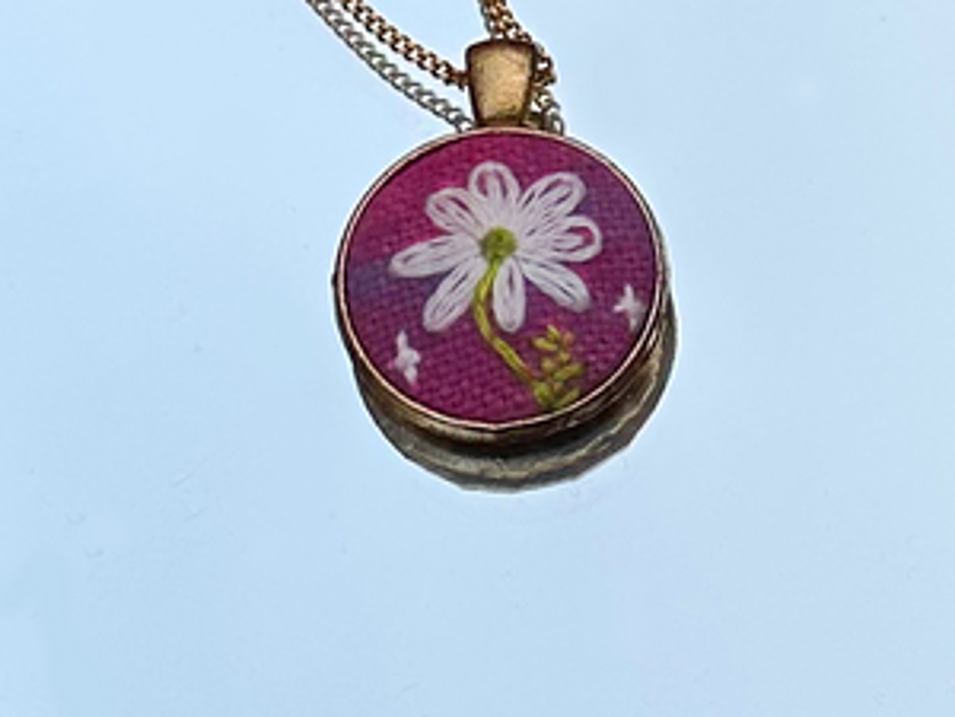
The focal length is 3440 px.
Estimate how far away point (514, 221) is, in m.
0.291
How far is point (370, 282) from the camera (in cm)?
28.7
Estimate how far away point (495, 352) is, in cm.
28.4
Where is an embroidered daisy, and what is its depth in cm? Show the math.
Location: (504, 246)
Edges: (393, 272), (590, 221)
Span in the image = √((590 - 393)² + (272 - 221)²) = 203 px
True span ≈ 1.7 cm
Distance = focal length · true span / span in the image = 3440 · 1.7 / 203 = 28.8 cm
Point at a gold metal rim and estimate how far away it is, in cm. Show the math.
Location: (520, 425)
Edges: (348, 355), (670, 297)
Span in the image = √((670 - 348)² + (355 - 297)²) = 327 px
True span ≈ 2.7 cm
Distance = focal length · true span / span in the image = 3440 · 2.7 / 327 = 28.4 cm
